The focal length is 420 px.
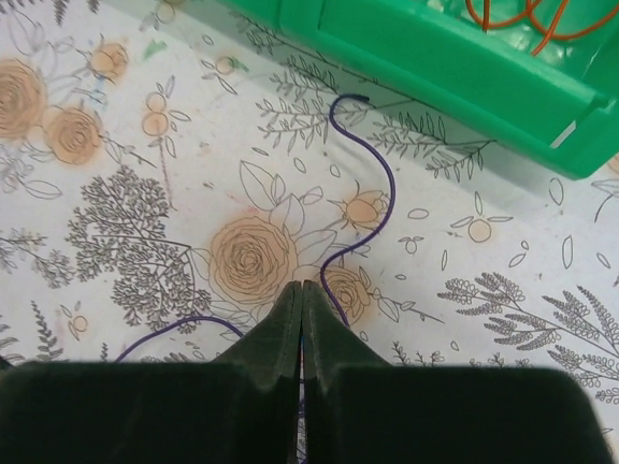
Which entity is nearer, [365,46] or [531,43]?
[365,46]

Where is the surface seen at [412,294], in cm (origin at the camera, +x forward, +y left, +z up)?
(17.7, -4.3, -2.6)

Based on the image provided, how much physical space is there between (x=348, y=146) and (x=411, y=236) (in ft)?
0.15

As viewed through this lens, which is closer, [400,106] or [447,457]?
[447,457]

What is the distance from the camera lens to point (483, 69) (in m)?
0.13

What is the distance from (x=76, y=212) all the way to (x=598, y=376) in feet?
0.79

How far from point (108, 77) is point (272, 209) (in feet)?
0.34

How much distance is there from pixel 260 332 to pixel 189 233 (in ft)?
0.35

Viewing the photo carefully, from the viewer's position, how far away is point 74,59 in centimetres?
20.2

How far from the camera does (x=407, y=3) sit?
5.24 inches

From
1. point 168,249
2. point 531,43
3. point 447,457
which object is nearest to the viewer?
point 447,457

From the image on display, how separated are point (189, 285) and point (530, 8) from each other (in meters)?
0.18

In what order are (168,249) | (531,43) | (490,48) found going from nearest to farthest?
(490,48)
(531,43)
(168,249)

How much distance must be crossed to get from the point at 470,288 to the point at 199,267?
0.387 feet

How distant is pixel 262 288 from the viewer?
18.7 cm

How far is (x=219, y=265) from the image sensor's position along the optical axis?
19.0 centimetres

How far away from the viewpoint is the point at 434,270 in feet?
0.58

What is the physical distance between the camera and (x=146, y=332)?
0.20m

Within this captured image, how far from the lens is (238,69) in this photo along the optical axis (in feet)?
0.62

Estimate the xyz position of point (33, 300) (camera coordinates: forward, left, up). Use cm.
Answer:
(20.5, 13.6, -3.4)

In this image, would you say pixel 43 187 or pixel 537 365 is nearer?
pixel 537 365

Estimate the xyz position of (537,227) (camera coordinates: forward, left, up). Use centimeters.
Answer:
(17.0, -9.2, 0.2)

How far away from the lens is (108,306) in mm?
198
